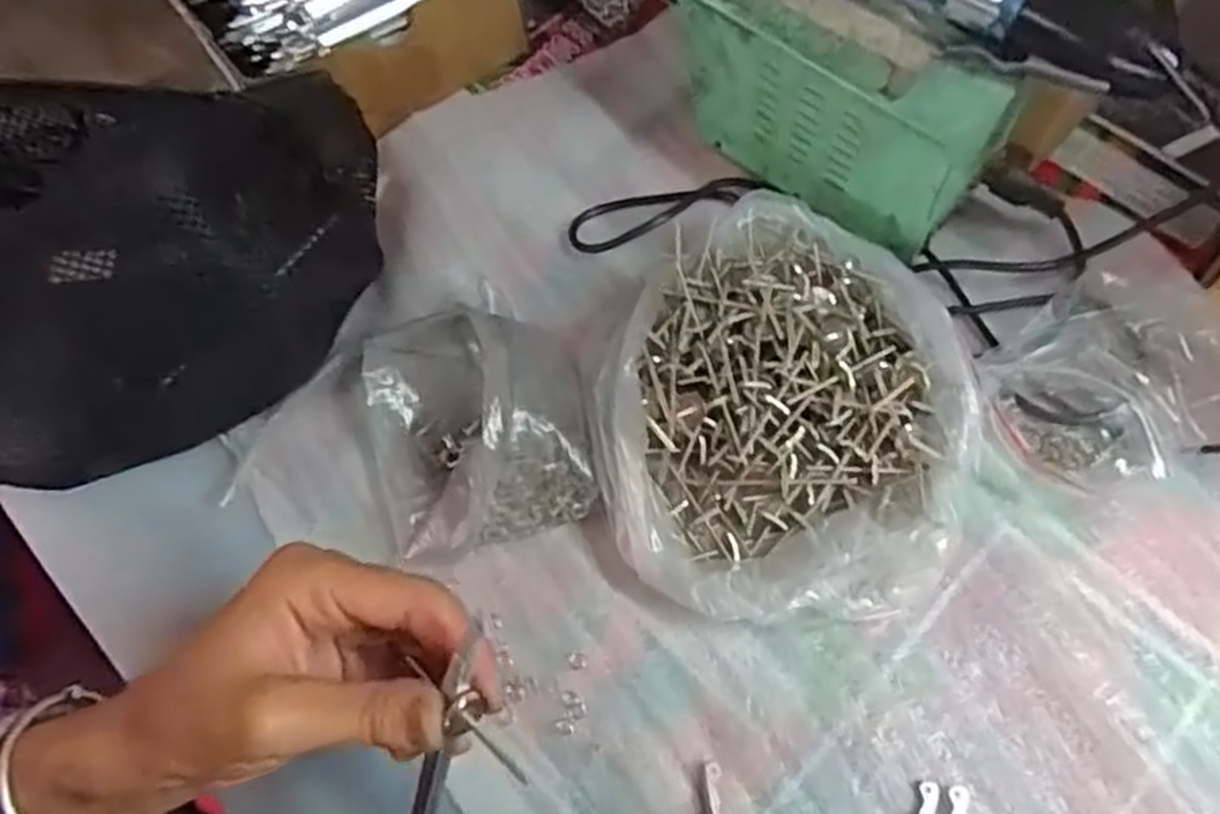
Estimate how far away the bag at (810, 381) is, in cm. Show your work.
Opposite edges: (764, 191), (764, 626)
Physical span: about 20.2 cm
Span in pixels = 626 - 191 = 435 px
Focal length: about 850 px
Depth = focal length * physical span / span in pixels = 850 * 20.2 / 435 = 39.5 cm
